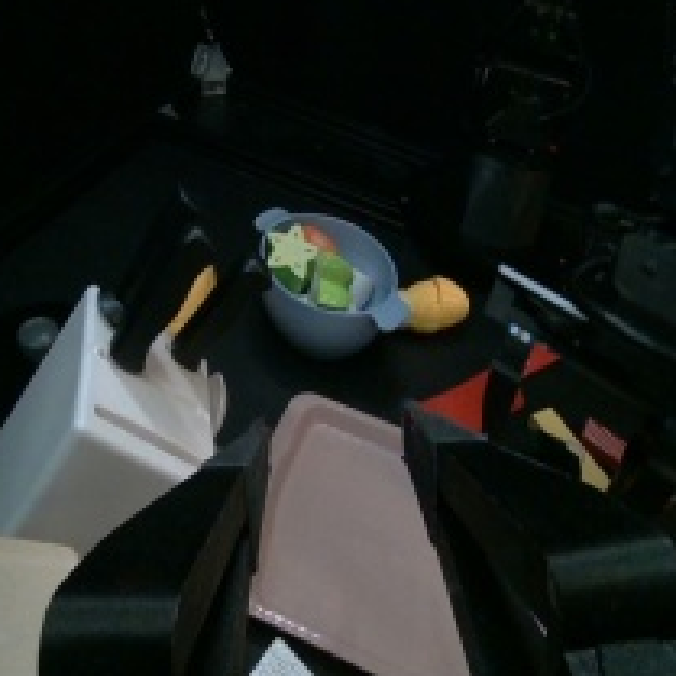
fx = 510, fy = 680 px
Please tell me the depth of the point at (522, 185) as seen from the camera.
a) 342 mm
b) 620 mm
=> b
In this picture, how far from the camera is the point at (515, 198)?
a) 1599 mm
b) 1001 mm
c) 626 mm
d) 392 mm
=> c
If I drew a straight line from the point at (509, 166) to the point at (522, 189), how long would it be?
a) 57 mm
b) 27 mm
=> b
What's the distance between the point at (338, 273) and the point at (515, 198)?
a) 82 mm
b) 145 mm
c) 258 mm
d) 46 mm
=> c
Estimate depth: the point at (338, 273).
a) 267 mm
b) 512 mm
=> b
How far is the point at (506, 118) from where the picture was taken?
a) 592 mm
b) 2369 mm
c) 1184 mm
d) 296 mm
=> a
